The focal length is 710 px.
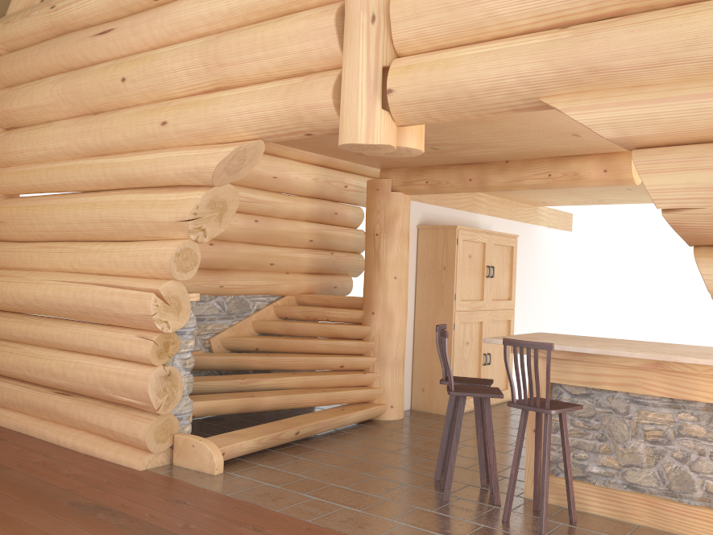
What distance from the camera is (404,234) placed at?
875 centimetres

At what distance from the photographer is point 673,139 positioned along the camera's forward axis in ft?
12.2

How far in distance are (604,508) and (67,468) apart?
4.35m

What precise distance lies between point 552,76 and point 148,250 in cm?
379

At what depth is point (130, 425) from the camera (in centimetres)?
619

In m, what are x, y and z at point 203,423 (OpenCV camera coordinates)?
(-1.72, 1.75, 7.97)

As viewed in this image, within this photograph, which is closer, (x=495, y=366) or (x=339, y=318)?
(x=339, y=318)

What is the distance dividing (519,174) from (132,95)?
4.00 metres

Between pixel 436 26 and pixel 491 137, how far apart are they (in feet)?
7.29

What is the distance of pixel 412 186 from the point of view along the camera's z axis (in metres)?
8.51

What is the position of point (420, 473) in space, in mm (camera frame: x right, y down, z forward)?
(562, 1821, 6328)

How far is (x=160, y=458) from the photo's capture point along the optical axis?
6.18m

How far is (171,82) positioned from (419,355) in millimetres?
4867

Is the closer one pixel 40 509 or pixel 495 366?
pixel 40 509

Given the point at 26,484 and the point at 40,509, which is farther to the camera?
the point at 26,484

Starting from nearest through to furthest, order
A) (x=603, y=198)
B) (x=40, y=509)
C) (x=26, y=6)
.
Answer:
(x=40, y=509)
(x=26, y=6)
(x=603, y=198)

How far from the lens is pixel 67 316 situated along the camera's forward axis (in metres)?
6.87

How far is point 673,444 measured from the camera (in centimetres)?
519

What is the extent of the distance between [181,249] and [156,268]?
314mm

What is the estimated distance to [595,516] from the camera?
5362 millimetres

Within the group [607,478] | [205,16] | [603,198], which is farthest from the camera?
[603,198]

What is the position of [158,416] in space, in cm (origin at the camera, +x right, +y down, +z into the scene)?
(-171, 128, 612)

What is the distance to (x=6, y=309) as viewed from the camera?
25.0ft
